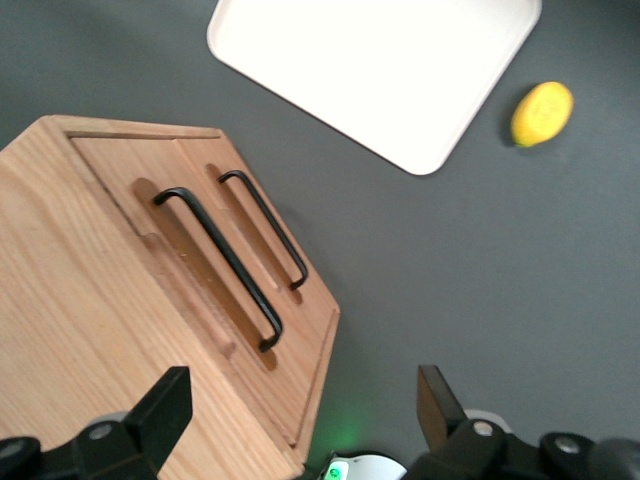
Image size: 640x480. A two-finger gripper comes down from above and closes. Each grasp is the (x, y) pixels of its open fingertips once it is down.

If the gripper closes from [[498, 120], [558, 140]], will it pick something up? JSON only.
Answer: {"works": true}

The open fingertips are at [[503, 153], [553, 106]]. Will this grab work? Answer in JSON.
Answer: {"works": false, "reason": "finger_hits_object"}

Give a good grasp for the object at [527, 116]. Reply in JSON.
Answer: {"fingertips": [[526, 150], [541, 79]]}

